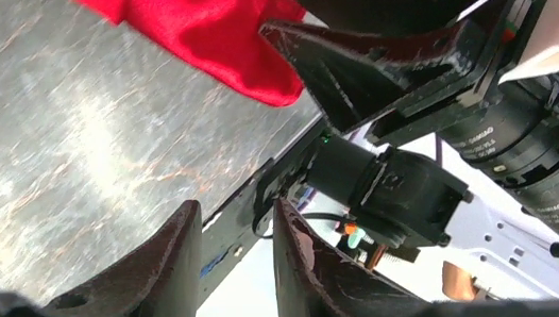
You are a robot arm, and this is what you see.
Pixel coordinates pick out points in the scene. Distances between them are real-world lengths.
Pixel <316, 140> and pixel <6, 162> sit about three hundred forty millimetres from each other.
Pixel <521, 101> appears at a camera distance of two hundred twenty-four millimetres.
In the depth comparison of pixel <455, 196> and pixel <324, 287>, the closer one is pixel <324, 287>.
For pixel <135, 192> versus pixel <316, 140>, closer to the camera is pixel <135, 192>.
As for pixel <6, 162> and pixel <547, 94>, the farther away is pixel <547, 94>.
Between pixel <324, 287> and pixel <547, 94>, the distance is one hundred ninety-nine millimetres.
